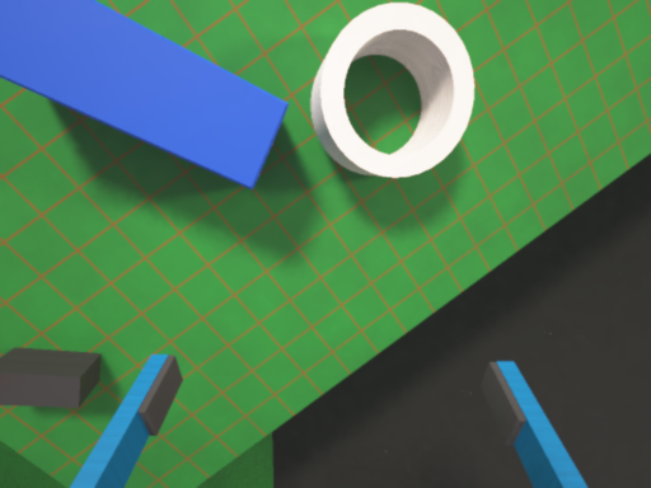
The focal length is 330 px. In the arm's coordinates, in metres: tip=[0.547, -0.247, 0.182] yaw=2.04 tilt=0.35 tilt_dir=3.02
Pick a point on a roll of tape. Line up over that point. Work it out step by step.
Roll of tape: pixel (430, 71)
Where the gripper would land: (291, 247)
Error right in the image ≈ 0.099 m
Error up in the image ≈ 0.134 m
Image right, in the arm's axes = (cos(yaw), sin(yaw)) = (cos(2.04), sin(2.04)) = (-0.452, 0.892)
Image up, in the arm's axes = (-sin(yaw), cos(yaw)) = (-0.892, -0.452)
Move = error right × image right + error up × image up = 0.099 × (-0.452, 0.892) + 0.134 × (-0.892, -0.452) = (-0.164, 0.028) m
Target = tip + move = (0.547, -0.247) + (-0.164, 0.028) = (0.383, -0.219) m
Length of the move = √((-0.164)² + 0.028²) = 0.166 m
Lined up already (within 0.02 m)? 0.166 ≥ 0.02, so no
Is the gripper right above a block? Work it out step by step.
Block: pixel (139, 84)
Where the gripper would land: (291, 247)
Error right in the image ≈ -0.082 m
Error up in the image ≈ 0.106 m
Image right, in the arm's axes = (cos(yaw), sin(yaw)) = (cos(2.04), sin(2.04)) = (-0.452, 0.892)
Image up, in the arm's axes = (-sin(yaw), cos(yaw)) = (-0.892, -0.452)
Move = error right × image right + error up × image up = -0.082 × (-0.452, 0.892) + 0.106 × (-0.892, -0.452) = (-0.057, -0.121) m
Target = tip + move = (0.547, -0.247) + (-0.057, -0.121) = (0.490, -0.368) m
Length of the move = √((-0.057)² + (-0.121)²) = 0.134 m
Lined up (within 0.02 m)? 0.134 ≥ 0.02, so no
